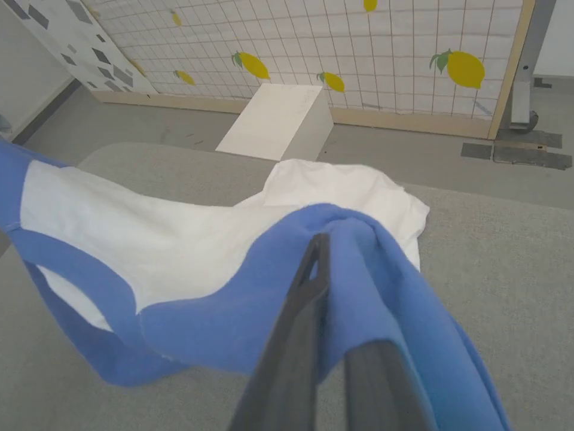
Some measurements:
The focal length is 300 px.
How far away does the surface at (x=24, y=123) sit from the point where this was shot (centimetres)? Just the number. 172.2
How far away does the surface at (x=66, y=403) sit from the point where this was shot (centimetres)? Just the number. 33.5
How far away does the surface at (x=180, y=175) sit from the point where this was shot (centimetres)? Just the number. 48.3
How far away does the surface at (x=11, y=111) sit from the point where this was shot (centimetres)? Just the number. 168.4
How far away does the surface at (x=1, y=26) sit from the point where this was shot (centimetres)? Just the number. 152.5
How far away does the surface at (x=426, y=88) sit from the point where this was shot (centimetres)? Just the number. 70.1
